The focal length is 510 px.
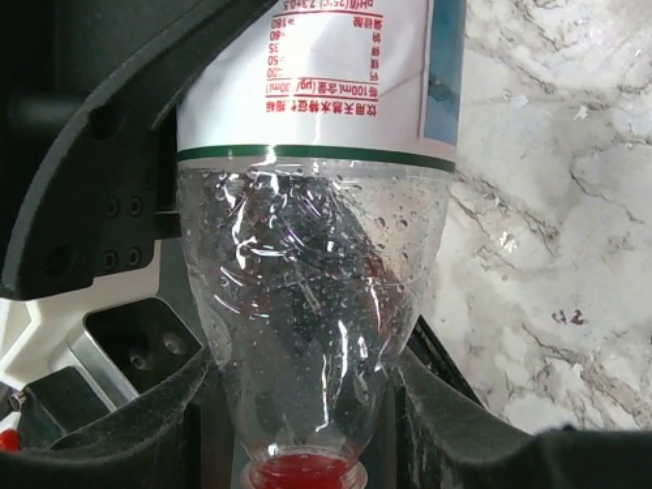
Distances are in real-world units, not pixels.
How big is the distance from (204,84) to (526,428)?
338mm

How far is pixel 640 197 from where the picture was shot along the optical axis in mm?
307

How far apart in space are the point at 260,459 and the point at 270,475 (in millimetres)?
12

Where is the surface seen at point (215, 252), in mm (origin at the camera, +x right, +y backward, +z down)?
(-23, -107, 2)

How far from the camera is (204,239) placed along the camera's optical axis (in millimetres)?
108

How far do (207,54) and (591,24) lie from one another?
0.31 m

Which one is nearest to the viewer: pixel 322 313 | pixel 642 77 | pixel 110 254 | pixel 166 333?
pixel 322 313

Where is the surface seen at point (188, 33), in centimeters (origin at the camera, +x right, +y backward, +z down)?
(-2.5, -9.4, -3.8)

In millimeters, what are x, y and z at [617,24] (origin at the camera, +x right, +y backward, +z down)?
(178, -313, -135)

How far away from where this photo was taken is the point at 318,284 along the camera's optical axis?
0.341 ft

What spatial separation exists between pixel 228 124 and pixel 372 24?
3.4 centimetres

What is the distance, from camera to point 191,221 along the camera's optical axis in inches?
4.38

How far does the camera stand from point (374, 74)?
0.10 metres

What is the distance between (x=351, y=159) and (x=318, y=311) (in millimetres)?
31

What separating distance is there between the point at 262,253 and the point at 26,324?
86mm

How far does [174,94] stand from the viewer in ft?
0.35

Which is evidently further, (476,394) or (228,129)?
(476,394)

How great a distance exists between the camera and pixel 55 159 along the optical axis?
97mm

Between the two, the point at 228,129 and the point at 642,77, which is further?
the point at 642,77

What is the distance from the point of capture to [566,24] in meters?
0.33

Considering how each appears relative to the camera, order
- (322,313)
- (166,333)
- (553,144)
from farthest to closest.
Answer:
(553,144), (166,333), (322,313)

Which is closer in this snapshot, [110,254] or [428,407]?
[428,407]

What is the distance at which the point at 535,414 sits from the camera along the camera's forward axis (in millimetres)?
347
